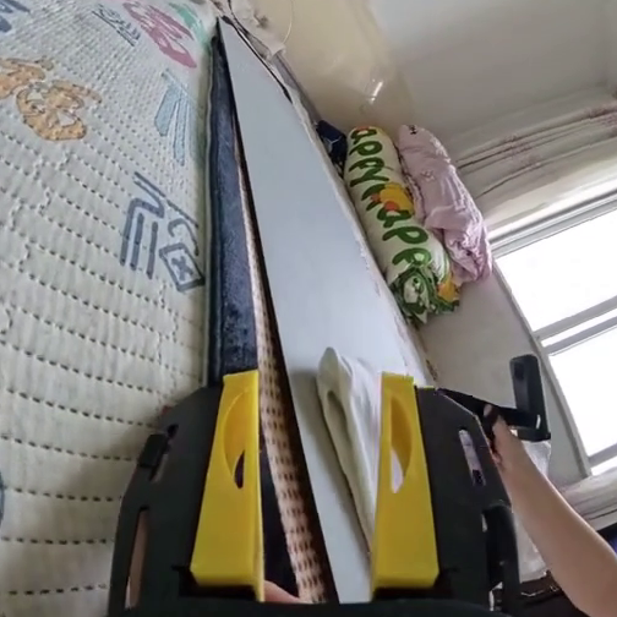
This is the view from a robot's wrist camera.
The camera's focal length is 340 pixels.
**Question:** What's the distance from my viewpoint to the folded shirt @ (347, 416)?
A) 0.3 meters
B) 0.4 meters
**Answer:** A

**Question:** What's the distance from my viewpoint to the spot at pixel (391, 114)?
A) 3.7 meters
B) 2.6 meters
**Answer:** B

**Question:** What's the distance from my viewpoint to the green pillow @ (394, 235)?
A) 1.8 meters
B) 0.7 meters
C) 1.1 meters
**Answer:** A

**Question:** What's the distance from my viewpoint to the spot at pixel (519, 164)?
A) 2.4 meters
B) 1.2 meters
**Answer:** A

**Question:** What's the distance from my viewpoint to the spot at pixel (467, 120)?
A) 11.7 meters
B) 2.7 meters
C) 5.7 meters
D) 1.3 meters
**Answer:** B

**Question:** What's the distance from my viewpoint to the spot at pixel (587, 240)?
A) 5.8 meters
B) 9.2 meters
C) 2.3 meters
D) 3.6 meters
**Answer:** C

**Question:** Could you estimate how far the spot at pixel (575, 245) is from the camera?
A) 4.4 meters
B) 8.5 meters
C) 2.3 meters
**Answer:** C

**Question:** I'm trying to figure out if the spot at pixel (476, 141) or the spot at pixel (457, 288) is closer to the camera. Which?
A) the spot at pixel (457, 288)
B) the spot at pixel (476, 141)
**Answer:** A

